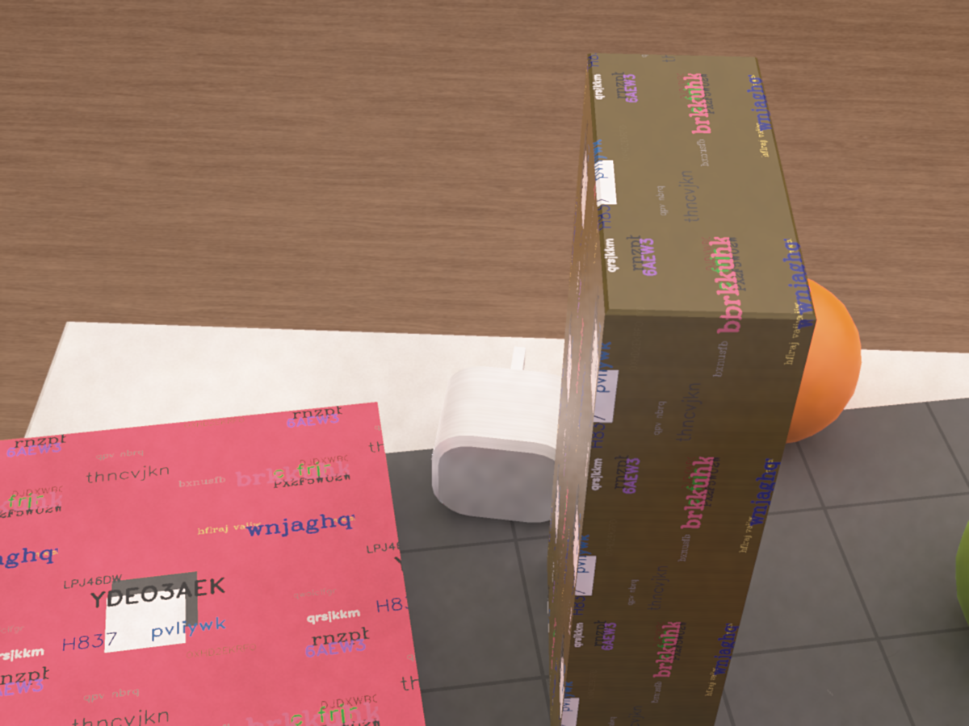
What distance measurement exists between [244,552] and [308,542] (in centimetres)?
1.9

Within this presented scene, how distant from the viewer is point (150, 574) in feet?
1.347

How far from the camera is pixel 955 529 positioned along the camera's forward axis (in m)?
0.466

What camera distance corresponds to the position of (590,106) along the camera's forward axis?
305mm

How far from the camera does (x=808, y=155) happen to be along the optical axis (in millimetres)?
2082

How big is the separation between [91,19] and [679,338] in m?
2.252

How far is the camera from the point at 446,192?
2002mm

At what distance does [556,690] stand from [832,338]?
15.8 cm

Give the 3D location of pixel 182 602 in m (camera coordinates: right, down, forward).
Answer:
(-0.088, 0.070, 0.403)

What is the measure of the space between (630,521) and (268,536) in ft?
0.519

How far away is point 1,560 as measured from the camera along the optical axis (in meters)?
0.413

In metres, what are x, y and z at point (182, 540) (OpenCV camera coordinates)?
(-0.092, 0.054, 0.420)

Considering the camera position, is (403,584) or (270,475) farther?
(270,475)

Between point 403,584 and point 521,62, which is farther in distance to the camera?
point 521,62

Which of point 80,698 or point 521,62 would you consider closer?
point 80,698

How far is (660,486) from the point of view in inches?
11.41

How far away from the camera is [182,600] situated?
1.326 ft
